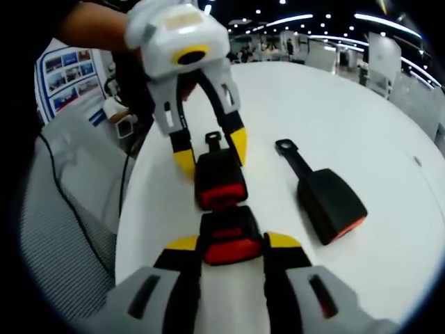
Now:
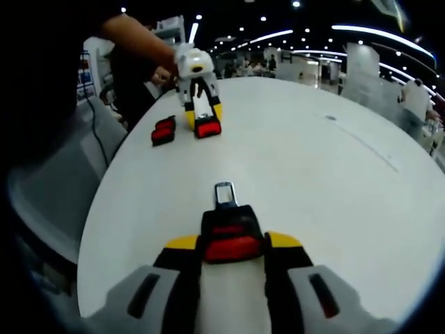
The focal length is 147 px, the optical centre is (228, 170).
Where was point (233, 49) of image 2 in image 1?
[248, 32]
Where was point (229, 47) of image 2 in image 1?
[244, 30]
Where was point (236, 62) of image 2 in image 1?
[251, 46]
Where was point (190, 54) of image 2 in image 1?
moved
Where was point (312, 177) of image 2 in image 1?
out of view
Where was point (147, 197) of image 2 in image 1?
out of view
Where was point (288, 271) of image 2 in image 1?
on the gripper
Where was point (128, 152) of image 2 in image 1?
[144, 242]
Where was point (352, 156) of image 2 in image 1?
out of view
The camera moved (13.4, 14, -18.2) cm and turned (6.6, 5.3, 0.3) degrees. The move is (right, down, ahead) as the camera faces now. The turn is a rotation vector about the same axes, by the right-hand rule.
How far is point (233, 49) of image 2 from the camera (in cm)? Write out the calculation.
In image 1: (248, 32)
Lens distortion: too large to triangulate
Depth: about 445.7 cm
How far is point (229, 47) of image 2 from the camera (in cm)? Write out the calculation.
In image 1: (244, 30)
Lens distortion: too large to triangulate
Depth: about 444.7 cm
